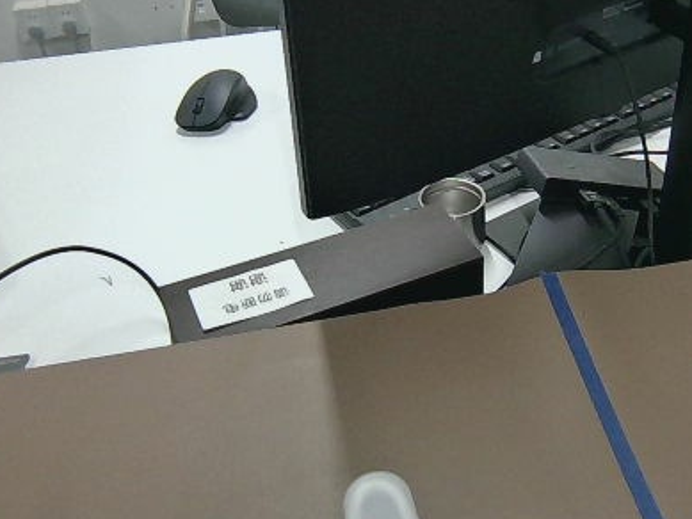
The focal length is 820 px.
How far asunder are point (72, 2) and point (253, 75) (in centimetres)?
145.9

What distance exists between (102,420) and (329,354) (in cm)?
13.2

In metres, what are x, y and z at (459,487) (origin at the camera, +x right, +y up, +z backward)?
(0.058, -0.116, -0.412)

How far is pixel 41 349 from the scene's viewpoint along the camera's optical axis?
68.3cm

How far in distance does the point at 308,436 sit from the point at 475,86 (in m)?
0.252

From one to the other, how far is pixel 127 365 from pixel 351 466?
0.525ft

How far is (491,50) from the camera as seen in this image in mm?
528

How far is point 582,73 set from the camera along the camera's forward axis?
1.910ft

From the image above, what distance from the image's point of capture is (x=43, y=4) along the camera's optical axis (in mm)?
2281

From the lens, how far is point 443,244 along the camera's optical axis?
0.624 metres

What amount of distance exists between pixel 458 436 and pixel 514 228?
0.325 m

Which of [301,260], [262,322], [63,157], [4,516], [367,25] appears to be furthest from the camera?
[63,157]

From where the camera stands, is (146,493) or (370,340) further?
(370,340)

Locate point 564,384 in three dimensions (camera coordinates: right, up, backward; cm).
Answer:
(12.4, -7.1, -45.6)

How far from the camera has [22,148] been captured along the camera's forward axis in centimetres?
93.4

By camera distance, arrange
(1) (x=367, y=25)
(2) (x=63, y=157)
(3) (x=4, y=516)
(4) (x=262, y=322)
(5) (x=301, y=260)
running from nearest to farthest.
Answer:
(3) (x=4, y=516), (1) (x=367, y=25), (4) (x=262, y=322), (5) (x=301, y=260), (2) (x=63, y=157)

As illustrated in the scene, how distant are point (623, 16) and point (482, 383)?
0.952 ft

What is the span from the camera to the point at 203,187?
33.14 inches

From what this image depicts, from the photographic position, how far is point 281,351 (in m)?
0.502

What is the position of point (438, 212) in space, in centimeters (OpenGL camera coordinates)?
(7.4, 3.8, -65.7)

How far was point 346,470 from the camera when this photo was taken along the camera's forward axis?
0.428 m

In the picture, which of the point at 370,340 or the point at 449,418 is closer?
the point at 449,418

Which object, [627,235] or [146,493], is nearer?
[146,493]
